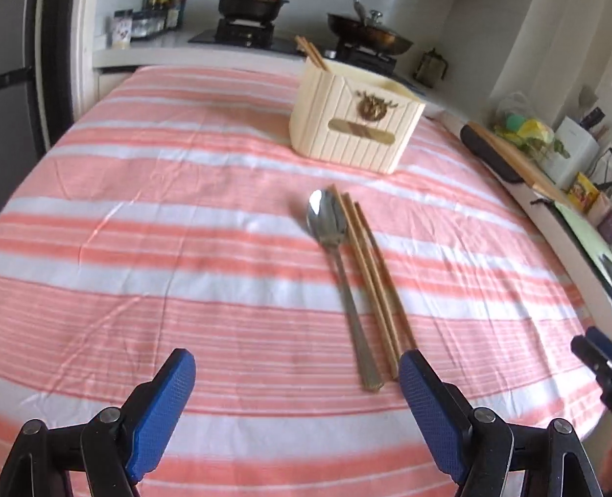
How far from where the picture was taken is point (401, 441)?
168 millimetres

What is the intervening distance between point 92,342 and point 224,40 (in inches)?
35.80

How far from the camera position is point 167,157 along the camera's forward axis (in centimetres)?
32.3

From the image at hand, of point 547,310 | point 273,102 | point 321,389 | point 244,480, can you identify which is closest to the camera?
point 244,480

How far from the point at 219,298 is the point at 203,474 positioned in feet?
0.413

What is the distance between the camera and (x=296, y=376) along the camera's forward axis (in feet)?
0.617

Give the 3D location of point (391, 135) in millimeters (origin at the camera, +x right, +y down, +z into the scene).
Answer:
(119, -158, 387)

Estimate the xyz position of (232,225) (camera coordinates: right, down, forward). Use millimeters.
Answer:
(-68, -21, 273)

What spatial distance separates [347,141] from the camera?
0.390 meters

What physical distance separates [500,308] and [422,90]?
94.6cm

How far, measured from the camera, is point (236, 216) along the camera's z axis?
283mm

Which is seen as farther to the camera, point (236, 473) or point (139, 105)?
point (139, 105)

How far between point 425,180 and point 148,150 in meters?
0.412

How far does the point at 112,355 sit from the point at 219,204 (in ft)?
0.581

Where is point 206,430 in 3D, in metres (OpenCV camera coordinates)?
(-0.058, 0.105, 0.146)

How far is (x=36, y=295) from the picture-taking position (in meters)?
0.162

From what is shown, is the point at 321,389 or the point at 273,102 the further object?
the point at 273,102

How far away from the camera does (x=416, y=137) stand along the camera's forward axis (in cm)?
62.8

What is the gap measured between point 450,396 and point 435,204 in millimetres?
392

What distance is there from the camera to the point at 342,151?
0.401 metres

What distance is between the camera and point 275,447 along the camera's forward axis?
0.150m

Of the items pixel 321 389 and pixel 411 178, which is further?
pixel 411 178

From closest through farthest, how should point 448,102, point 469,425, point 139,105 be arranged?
point 469,425 → point 139,105 → point 448,102
